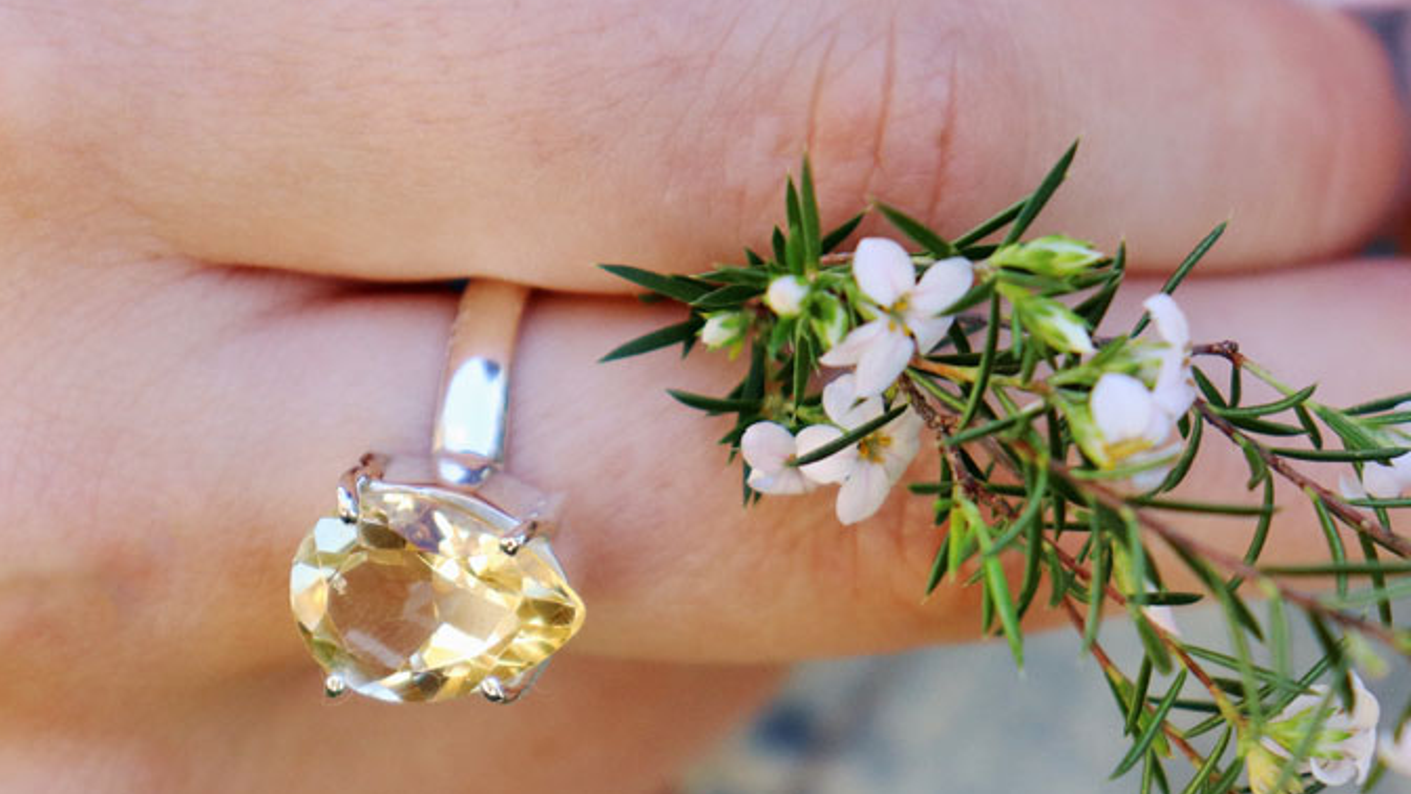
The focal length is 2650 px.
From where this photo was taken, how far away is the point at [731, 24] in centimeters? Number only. 12.7
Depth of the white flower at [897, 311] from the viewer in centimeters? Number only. 11.2
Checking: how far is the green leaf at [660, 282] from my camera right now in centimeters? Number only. 11.8
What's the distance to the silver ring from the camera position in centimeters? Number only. 12.7
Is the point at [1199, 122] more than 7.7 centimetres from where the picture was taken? yes
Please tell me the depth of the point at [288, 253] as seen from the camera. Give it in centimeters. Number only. 13.4
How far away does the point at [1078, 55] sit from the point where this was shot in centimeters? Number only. 13.2
